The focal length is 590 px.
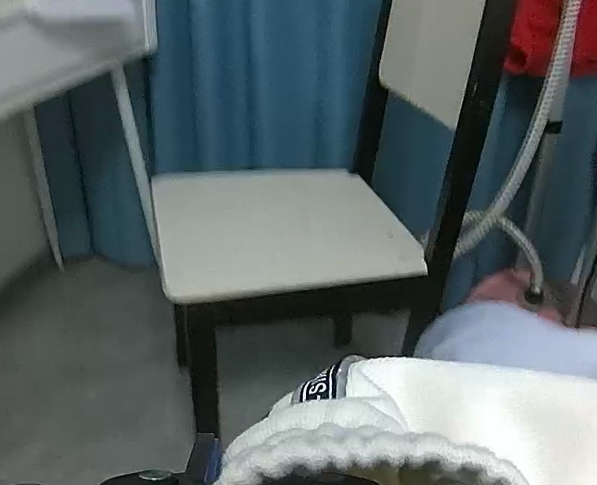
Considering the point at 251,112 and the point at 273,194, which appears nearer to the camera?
the point at 273,194

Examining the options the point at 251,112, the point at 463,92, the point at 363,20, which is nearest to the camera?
the point at 463,92

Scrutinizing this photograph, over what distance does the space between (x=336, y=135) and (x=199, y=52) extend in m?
0.38

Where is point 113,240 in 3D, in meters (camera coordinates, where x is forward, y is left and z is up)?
(1.627, 0.523, 0.010)

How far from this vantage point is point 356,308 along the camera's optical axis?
913 mm

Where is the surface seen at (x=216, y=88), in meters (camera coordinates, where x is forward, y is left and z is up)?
(1.394, 0.192, 0.374)

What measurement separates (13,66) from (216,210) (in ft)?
1.40

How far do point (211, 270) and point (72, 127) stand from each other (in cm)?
89.5

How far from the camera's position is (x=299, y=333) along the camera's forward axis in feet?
4.62

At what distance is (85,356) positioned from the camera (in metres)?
1.30

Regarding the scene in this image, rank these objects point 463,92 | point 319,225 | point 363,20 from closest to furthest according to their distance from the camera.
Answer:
point 463,92 < point 319,225 < point 363,20

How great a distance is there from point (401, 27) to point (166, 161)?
751mm

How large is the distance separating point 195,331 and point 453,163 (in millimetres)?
449

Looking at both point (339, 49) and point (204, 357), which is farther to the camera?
point (339, 49)

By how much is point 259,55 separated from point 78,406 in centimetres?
87.9

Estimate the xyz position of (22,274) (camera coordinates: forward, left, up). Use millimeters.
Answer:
(1553, 780, -80)

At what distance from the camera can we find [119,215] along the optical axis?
158.5 cm

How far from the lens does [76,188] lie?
5.225ft

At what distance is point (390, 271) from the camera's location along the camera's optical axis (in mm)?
880

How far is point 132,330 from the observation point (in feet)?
4.54

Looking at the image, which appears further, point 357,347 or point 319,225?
point 357,347

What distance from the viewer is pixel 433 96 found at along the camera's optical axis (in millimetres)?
890

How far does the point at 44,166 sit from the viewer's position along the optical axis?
151.9cm
